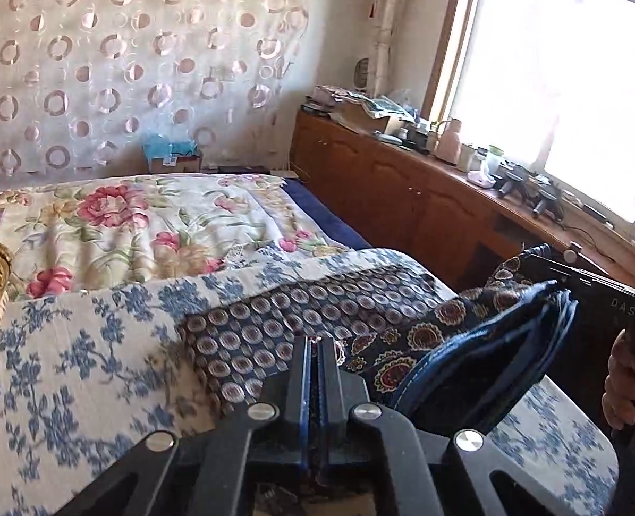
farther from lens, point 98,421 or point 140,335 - point 140,335
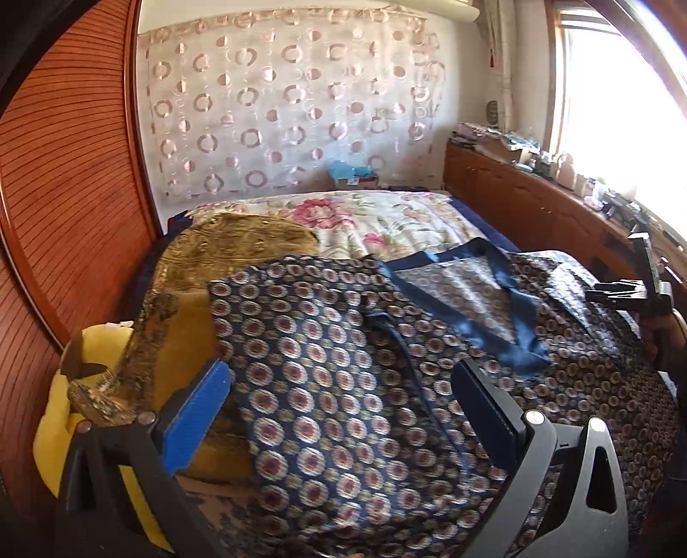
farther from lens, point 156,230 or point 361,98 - point 361,98
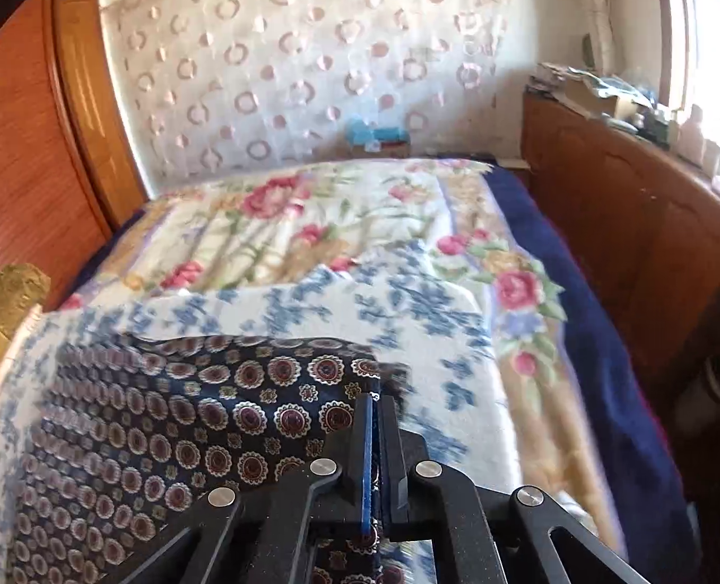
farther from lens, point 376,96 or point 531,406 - point 376,96
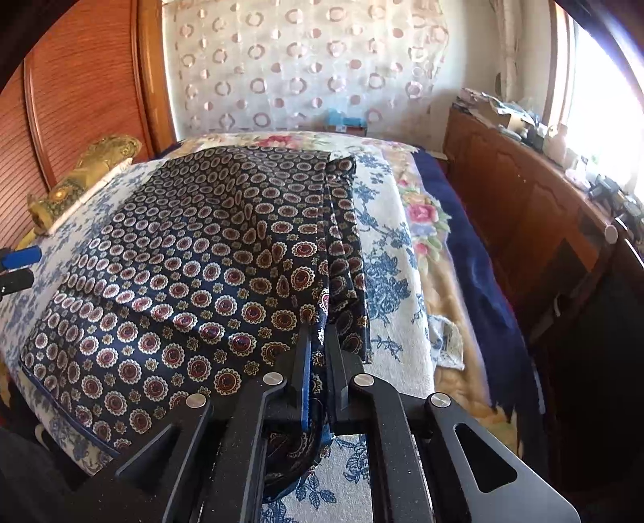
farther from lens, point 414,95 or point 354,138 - point 414,95
